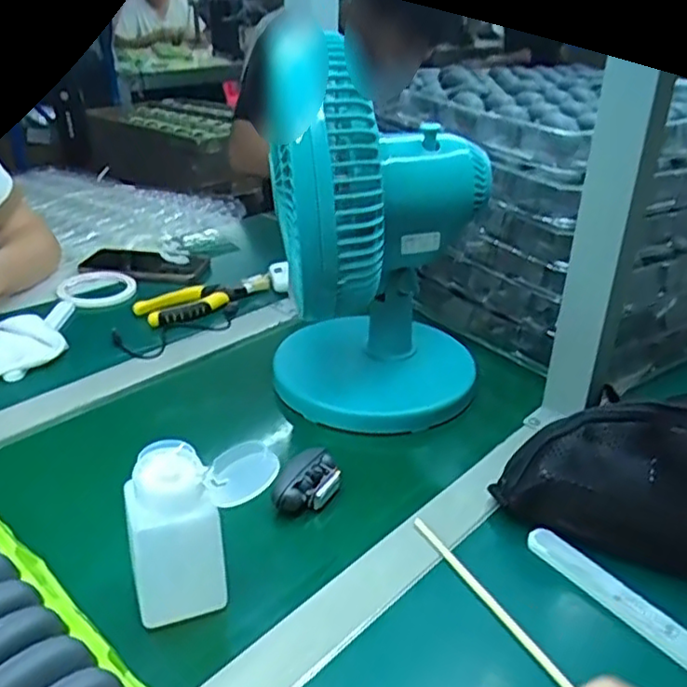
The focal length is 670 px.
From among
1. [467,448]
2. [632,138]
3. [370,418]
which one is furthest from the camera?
[467,448]

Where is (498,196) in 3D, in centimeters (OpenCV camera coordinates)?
(15.5, -14.6, 67.2)

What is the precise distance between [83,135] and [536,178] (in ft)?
5.43

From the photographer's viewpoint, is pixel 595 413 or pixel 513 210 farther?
pixel 513 210

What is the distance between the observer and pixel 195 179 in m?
1.89

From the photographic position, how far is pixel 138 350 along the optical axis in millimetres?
705

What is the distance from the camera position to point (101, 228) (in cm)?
105.5

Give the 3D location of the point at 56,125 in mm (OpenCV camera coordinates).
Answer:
(-861, -654, 2015)

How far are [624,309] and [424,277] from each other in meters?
0.26

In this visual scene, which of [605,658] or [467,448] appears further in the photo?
[467,448]

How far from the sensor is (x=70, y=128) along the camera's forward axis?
1942 mm

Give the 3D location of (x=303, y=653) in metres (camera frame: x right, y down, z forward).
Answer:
(-0.023, 0.181, 0.394)

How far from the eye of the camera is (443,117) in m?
0.76

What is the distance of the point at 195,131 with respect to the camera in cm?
200.6

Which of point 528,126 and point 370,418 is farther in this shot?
point 528,126

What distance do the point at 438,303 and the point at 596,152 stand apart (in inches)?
9.83

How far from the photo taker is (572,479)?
462 mm

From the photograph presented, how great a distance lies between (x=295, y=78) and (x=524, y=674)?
41.0 centimetres

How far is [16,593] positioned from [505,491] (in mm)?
324

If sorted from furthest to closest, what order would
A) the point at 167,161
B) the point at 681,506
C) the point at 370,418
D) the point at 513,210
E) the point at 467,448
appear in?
the point at 167,161
the point at 467,448
the point at 513,210
the point at 370,418
the point at 681,506

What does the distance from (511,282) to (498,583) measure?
32.1cm

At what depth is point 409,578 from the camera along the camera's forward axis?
0.45 m

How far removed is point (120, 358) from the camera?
694mm
